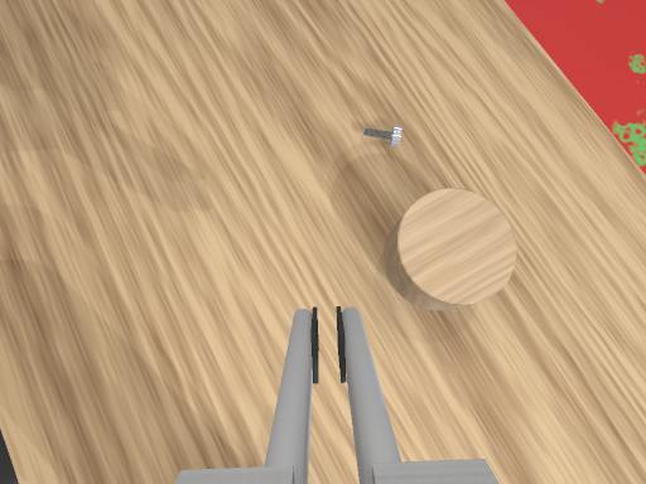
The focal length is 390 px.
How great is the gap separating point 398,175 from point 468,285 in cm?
8.3

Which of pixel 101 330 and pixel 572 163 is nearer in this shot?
pixel 101 330

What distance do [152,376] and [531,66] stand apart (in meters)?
0.299

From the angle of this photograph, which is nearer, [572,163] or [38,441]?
[38,441]

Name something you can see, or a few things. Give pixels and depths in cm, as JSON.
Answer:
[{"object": "bolt", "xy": [386, 135], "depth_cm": 23.3}, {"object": "cylinder", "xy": [449, 250], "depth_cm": 18.6}]

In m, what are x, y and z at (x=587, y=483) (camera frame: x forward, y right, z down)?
(0.196, 0.133, 0.121)

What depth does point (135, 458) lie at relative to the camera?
7.52 inches

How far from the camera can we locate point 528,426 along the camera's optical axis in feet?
0.661

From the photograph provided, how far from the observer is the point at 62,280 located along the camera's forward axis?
212 mm

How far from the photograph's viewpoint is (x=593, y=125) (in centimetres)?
24.9

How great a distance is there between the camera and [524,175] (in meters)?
0.238

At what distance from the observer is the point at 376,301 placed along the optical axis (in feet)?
0.705

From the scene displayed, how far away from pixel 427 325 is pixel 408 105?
0.137 metres

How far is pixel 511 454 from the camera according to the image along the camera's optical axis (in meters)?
0.198

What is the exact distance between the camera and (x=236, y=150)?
0.771 ft

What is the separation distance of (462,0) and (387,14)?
5.4 cm

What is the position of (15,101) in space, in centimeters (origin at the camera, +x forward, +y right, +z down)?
(23.8, -18.8, -8.6)

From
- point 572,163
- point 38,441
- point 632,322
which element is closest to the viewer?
point 38,441
